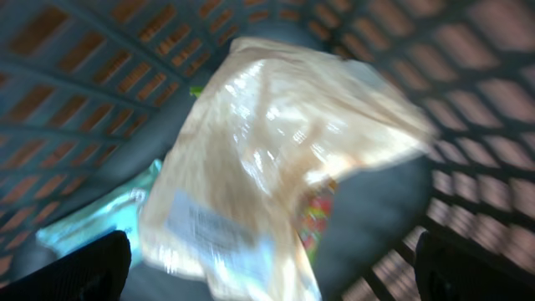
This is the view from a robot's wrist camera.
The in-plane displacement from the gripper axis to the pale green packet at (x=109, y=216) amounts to 12.8 cm left and 7.0 cm down.
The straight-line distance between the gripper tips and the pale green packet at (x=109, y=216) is 17.8 cm.
